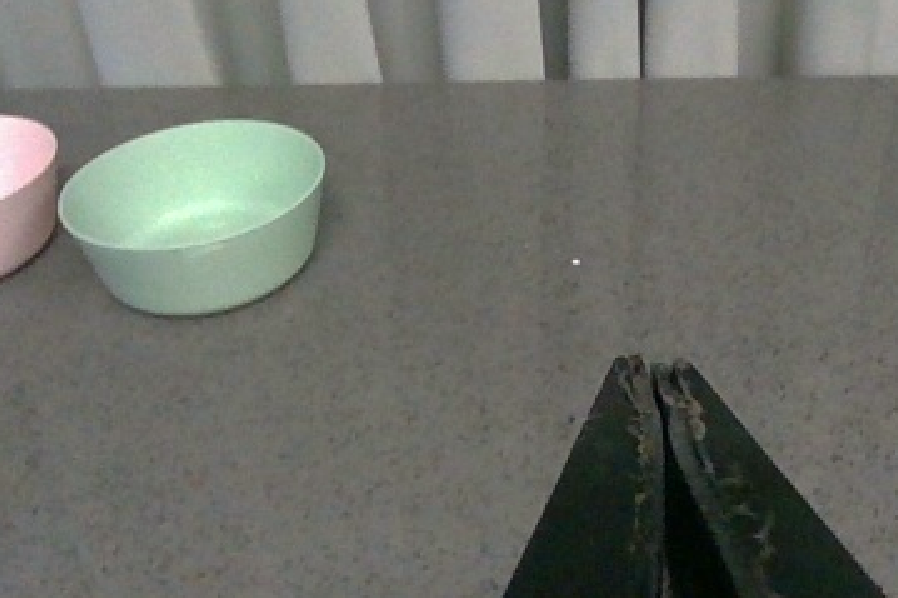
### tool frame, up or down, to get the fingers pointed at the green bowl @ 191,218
down

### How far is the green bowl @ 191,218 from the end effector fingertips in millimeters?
~441 mm

